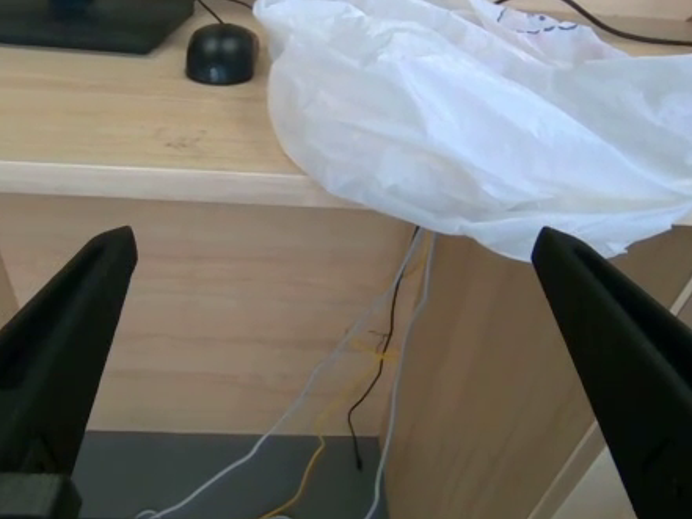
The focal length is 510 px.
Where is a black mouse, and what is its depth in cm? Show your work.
Pixel: (223, 50)
Endpoints: (187, 54), (256, 54)
Span in pixels = 256 − 187 = 69 px
Real span ≈ 5.0 cm
Depth = focal length × real span ÷ span in pixels = 510 × 5.0 ÷ 69 = 37.0 cm
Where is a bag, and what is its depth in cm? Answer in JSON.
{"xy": [466, 118], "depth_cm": 20.9}
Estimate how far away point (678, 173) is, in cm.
19.6
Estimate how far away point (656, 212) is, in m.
0.207
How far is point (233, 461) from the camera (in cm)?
106.4
